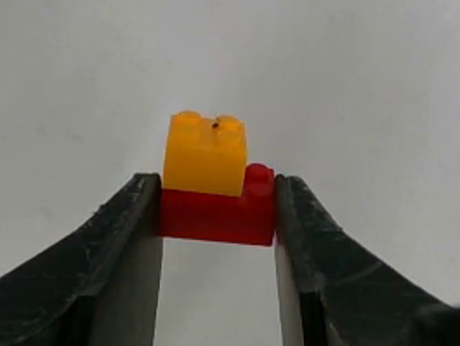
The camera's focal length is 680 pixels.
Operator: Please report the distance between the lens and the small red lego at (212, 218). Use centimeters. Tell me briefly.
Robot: Depth: 13.6 cm.
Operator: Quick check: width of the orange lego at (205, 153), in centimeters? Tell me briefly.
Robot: Somewhere near 1.5 cm.
